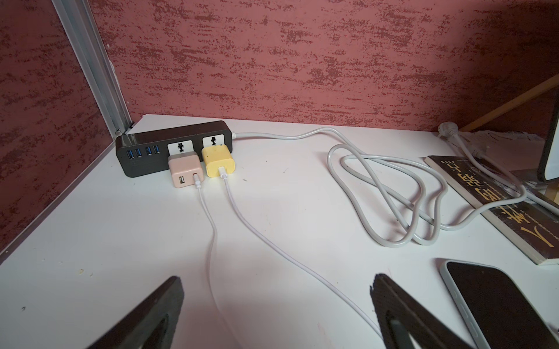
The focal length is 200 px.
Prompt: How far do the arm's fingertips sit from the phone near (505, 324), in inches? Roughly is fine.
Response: 10 in

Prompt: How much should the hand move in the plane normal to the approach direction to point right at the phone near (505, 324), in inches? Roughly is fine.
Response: right 8 in, down 4 in

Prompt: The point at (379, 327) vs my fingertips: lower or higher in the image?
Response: lower

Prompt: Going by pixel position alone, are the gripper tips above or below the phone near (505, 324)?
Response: above

